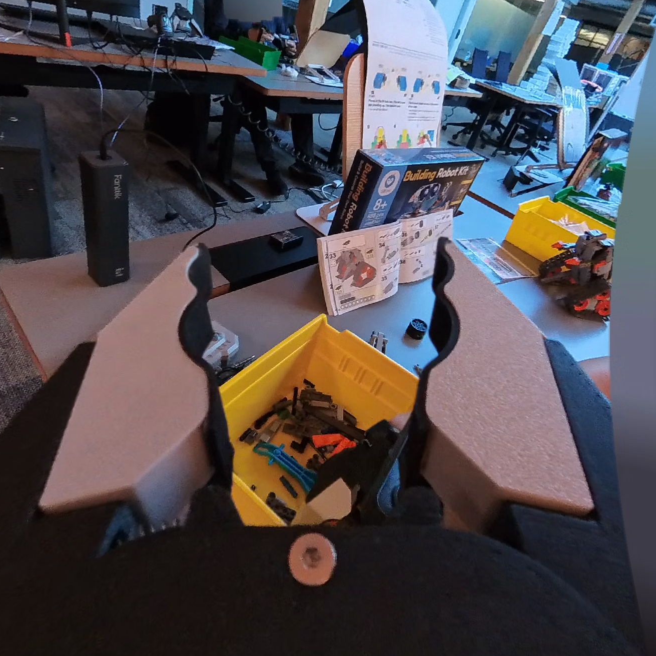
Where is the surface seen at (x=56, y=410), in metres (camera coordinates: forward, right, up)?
(0.076, -0.050, -0.014)

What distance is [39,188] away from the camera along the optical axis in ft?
4.512

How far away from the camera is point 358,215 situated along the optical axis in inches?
24.95

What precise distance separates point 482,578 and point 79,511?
56 mm

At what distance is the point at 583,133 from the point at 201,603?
213.7 centimetres

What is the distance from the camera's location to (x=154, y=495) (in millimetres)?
68

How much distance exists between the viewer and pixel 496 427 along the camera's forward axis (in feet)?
0.240

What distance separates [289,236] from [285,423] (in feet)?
1.343

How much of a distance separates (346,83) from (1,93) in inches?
69.54

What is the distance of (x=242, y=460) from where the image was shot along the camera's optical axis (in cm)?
43.5

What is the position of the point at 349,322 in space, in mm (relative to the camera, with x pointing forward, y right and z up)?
(645, 35, 13)

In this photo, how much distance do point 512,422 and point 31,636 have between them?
7.2cm

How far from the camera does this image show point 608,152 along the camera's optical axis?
4.693ft

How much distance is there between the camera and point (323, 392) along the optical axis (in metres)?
0.518

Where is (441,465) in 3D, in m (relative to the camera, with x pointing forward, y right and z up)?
(0.073, 0.020, -0.023)

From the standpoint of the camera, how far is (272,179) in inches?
97.68

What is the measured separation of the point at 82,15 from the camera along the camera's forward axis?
1499 millimetres

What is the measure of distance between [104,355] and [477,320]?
0.273 feet
